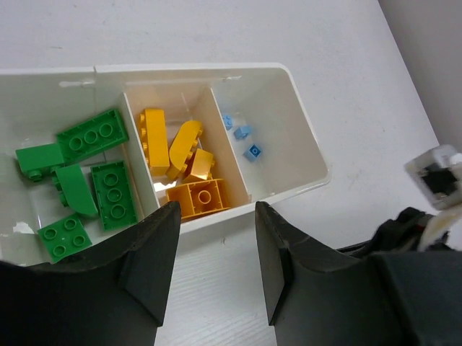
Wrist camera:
Q: Which should be considered farther from the gripper's fingertips, the small blue lego near 254,151 or the green block near 102,132? Return JSON.
A: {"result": "small blue lego"}
Q: Does sliding the smaller square green lego near 65,238 across to the small blue lego near 254,151 bring it closer to the camera or take it farther from the camera? Return JSON.
A: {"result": "farther"}
Q: Assuming the gripper stays put, which way should the smaller square green lego near 65,238 be moved to align with it? Answer left or right. Return JSON.
A: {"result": "right"}
Q: Toward the green block near 102,132 in the image: is the smaller square green lego near 65,238 moved up or down? Return JSON.
A: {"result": "up"}
